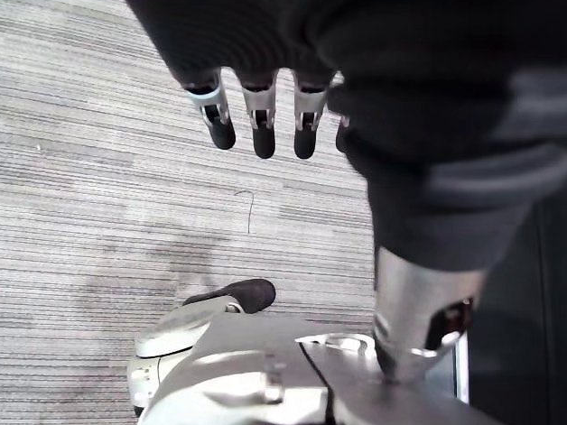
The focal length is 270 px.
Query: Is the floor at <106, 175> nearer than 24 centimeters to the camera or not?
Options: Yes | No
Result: No
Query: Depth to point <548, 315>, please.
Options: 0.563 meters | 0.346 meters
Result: 0.563 meters
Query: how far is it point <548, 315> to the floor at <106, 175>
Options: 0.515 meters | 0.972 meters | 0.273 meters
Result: 0.972 meters
